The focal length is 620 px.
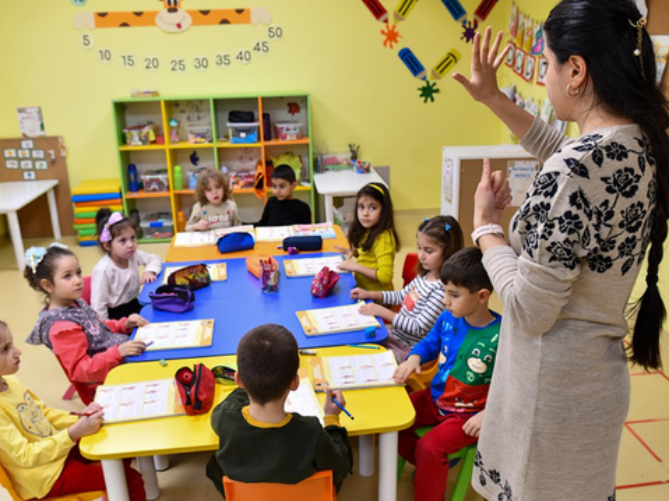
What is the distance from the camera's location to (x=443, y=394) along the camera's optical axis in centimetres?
218

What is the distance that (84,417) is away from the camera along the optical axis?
1.84 metres

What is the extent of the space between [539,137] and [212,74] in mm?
4874

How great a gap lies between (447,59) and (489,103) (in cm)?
483

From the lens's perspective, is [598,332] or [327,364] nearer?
[598,332]

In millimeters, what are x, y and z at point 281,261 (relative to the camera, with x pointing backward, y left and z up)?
(-3200, 274, -58)

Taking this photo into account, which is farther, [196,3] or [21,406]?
[196,3]

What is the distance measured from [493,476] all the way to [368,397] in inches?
19.9

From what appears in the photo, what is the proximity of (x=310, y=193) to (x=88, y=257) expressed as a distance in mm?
2144

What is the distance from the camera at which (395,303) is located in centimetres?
288

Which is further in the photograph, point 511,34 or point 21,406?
point 511,34

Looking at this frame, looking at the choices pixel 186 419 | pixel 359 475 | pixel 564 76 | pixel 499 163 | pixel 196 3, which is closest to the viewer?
pixel 564 76

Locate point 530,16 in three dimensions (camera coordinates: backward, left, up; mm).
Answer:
(-5344, -1679, 2014)

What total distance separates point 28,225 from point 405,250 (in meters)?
3.80

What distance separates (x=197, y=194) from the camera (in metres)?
4.13

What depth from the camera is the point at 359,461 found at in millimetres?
2549

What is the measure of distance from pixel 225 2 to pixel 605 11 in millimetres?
5193

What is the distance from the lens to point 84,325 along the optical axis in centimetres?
247

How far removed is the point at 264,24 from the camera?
230 inches

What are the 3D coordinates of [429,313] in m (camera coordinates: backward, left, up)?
(-2.51, -0.38, -0.25)

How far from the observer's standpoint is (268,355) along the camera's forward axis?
164 centimetres

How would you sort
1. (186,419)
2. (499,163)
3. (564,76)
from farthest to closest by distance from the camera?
(499,163) > (186,419) > (564,76)

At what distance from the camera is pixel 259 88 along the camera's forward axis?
6.03 meters
